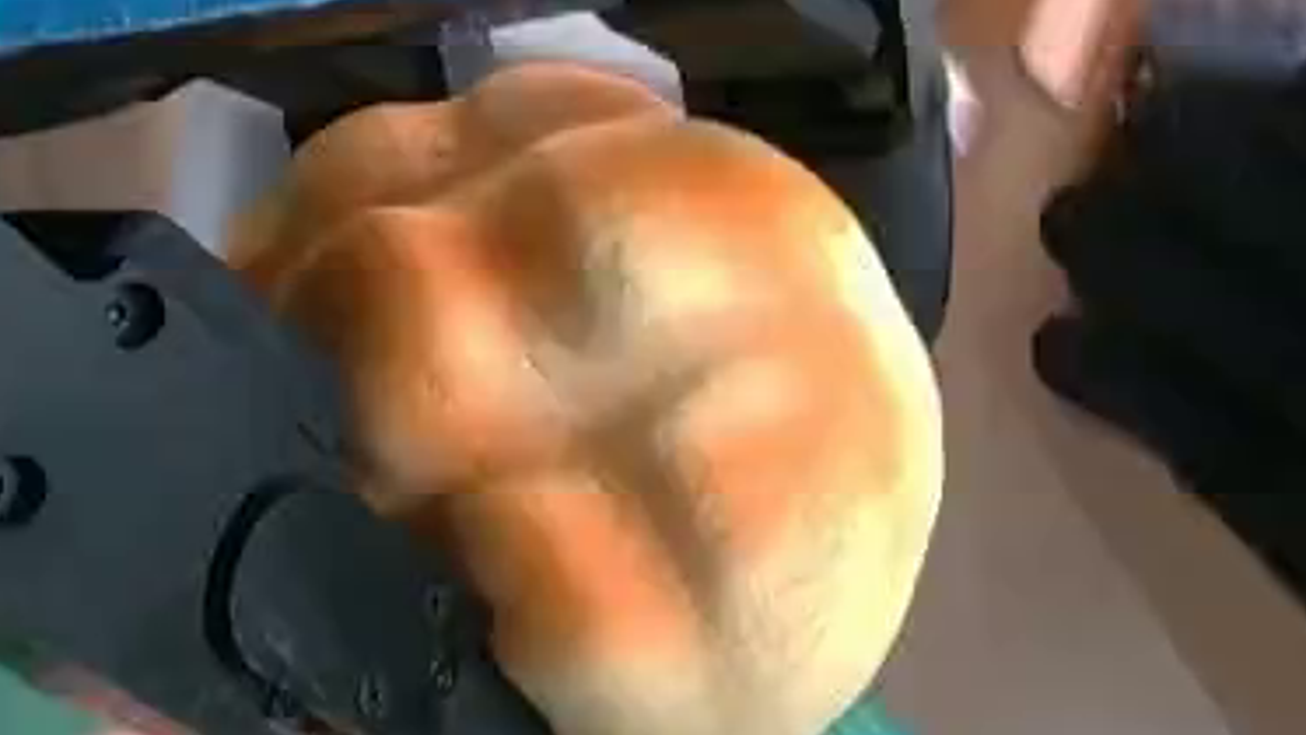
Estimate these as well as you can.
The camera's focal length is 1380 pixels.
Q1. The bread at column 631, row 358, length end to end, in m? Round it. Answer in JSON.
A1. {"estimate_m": 0.07}

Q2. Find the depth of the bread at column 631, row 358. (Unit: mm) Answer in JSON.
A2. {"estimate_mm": 107}

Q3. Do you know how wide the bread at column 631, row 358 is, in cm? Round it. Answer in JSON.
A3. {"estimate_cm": 4}

